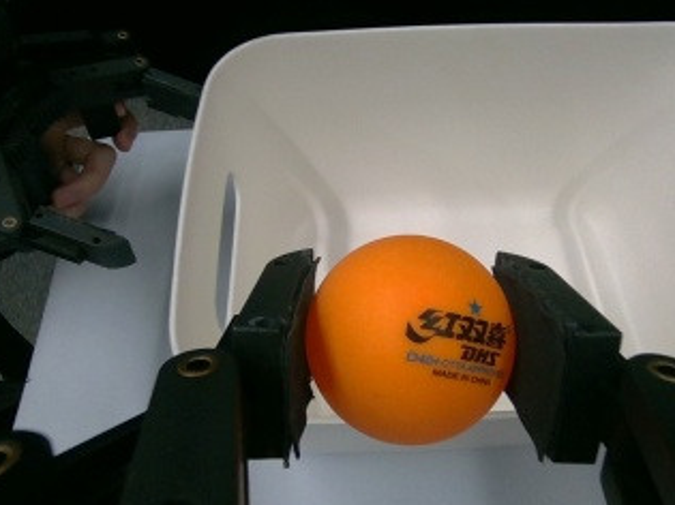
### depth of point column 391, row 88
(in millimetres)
About 255 millimetres

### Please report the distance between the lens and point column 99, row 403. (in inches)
About 11.4 inches

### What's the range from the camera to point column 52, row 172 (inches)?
About 11.0 inches

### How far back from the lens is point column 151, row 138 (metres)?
About 0.389 metres

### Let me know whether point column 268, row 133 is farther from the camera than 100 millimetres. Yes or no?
Yes

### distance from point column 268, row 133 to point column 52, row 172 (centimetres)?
About 13.2 centimetres

